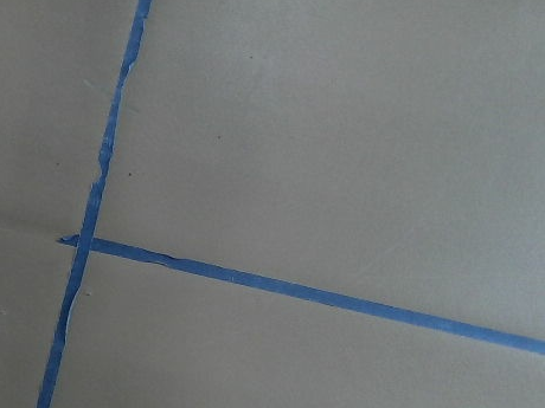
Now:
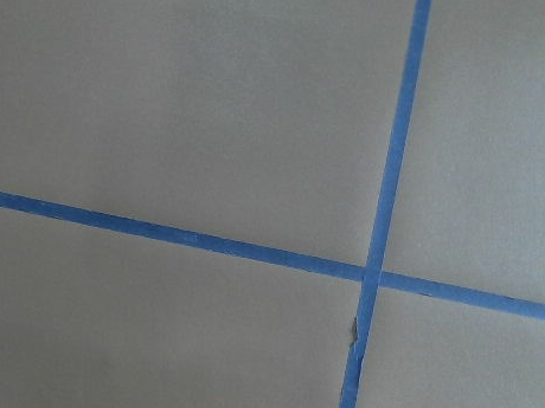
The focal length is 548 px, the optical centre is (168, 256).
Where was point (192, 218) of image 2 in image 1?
[448, 306]
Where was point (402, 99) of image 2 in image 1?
out of view
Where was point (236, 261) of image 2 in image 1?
[485, 344]
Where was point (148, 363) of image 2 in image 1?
out of view
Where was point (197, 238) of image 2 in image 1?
[452, 323]
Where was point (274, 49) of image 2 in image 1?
[517, 157]
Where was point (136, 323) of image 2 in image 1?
[401, 397]
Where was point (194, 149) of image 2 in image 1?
[450, 245]
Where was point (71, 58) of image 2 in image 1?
[342, 160]
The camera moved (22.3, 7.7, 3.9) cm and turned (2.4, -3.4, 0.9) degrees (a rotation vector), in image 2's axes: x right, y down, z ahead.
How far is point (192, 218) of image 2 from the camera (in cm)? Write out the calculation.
Match in image 1: (448, 306)
Lens distortion: small
With the camera's turn undone = (448, 306) rotated by (-2.4, 3.4, -0.9) degrees = (493, 326)
Disparity in x = 493 - 192 = 301 px
Pixels from centre = 493 - 168 = 325 px
Depth = (focal length * move right - pixels from centre * move ahead) / disparity = (548 * 22.3 - 325 * 3.9) / 301 = (12220.4 - 1267.5) / 301 = 10952.9 / 301 = 36.4 cm
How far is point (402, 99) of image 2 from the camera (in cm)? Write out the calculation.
Match in image 1: out of view, so can't triangulate
Depth by eye: about 36.7 cm
